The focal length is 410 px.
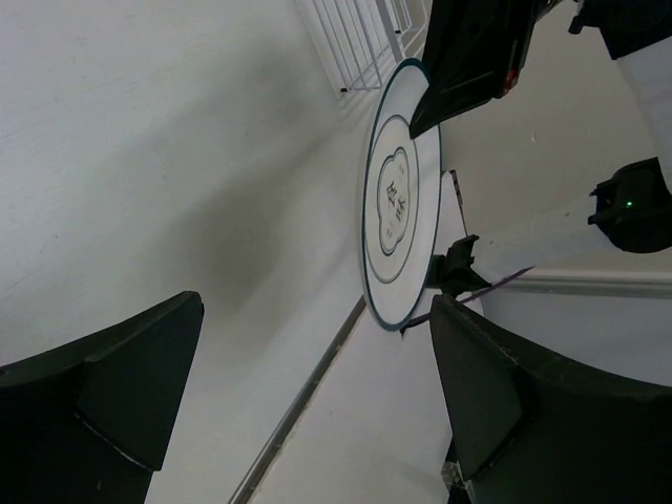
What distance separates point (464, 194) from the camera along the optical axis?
3.149ft

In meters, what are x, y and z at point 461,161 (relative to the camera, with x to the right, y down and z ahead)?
(0.296, -0.210, 0.912)

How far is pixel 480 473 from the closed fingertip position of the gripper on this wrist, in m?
0.075

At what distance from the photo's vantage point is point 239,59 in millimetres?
436

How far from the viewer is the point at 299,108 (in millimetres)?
516

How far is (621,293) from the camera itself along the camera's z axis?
874mm

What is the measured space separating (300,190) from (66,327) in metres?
0.301

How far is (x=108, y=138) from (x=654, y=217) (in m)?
0.535

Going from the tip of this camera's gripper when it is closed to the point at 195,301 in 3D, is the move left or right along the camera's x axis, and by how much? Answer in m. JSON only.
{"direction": "left", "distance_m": 0.042}

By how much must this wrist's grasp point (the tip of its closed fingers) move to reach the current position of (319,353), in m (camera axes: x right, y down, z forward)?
(-0.006, 0.113, 0.402)

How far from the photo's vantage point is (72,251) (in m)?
0.304

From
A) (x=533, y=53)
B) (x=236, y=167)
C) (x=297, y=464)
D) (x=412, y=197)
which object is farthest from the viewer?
(x=533, y=53)

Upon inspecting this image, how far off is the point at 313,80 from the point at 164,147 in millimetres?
253

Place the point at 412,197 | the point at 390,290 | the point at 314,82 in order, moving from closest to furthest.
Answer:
the point at 390,290 → the point at 412,197 → the point at 314,82

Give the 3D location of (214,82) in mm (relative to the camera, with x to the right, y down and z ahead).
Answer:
(-113, -173, 410)

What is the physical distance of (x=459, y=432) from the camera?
0.116 metres

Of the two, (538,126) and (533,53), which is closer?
(533,53)

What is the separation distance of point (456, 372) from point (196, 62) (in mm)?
387

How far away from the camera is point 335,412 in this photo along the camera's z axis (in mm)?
569

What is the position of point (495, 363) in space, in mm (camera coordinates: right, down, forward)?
(36, 24, 90)

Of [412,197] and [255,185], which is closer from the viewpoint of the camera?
[412,197]

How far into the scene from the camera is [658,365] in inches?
40.01

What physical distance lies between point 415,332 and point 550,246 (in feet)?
1.022

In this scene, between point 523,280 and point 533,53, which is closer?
point 533,53

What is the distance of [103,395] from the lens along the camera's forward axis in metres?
0.088

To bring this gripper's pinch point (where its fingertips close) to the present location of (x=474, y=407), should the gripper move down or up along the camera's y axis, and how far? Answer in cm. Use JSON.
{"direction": "down", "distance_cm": 2.2}

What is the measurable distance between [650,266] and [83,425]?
1.035 metres
